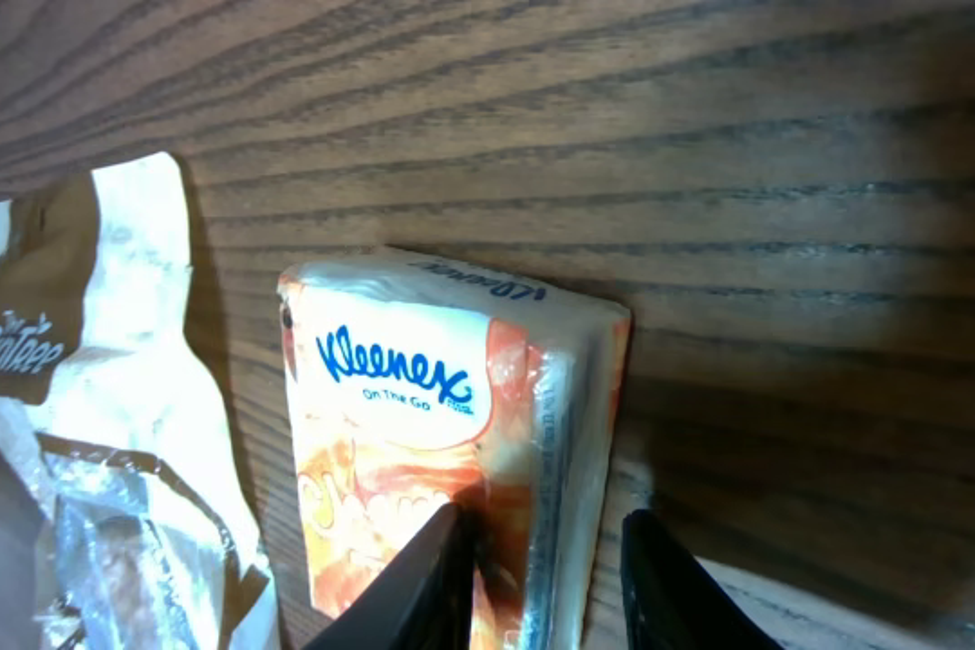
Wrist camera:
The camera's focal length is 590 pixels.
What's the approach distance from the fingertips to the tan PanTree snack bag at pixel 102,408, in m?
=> ~0.054 metres
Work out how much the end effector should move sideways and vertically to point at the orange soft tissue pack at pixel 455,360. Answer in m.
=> 0.014 metres left; 0.032 metres up
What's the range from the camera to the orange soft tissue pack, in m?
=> ~0.083 metres
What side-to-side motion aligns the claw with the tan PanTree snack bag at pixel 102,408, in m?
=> 0.117 metres left
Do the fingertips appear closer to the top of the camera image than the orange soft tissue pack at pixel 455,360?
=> no
